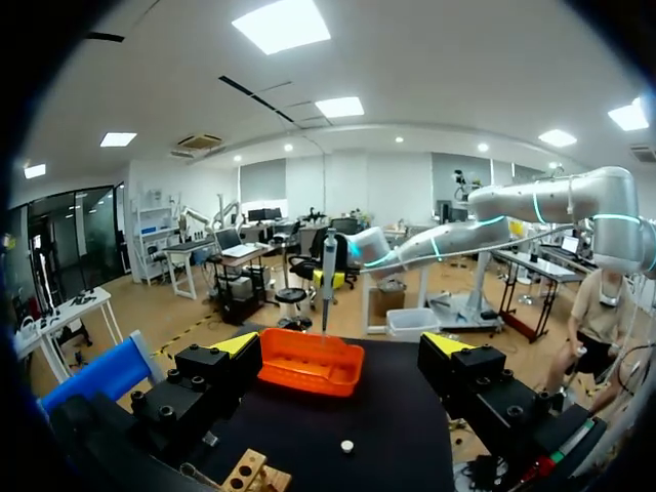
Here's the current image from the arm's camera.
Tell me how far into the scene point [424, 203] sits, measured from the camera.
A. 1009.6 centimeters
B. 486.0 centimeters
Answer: B.
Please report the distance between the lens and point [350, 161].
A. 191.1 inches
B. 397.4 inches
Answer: A.
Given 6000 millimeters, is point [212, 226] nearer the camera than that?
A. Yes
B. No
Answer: A.
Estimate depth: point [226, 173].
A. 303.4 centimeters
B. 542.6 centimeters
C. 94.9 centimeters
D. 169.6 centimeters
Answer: B.
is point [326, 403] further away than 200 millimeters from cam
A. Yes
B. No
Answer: A.
